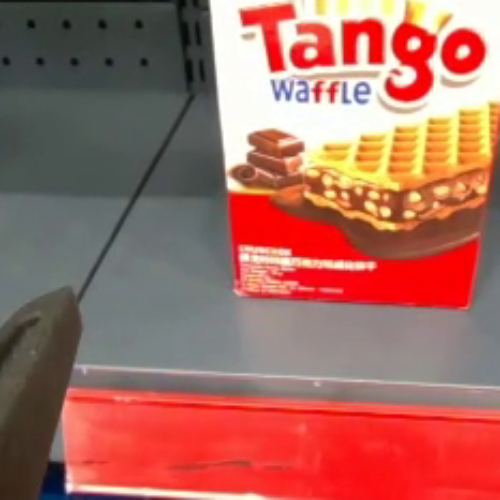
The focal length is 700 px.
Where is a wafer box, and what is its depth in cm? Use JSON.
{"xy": [361, 125], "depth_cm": 26.8}
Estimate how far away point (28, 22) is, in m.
0.484
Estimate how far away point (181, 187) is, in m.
0.392
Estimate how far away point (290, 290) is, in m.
0.311
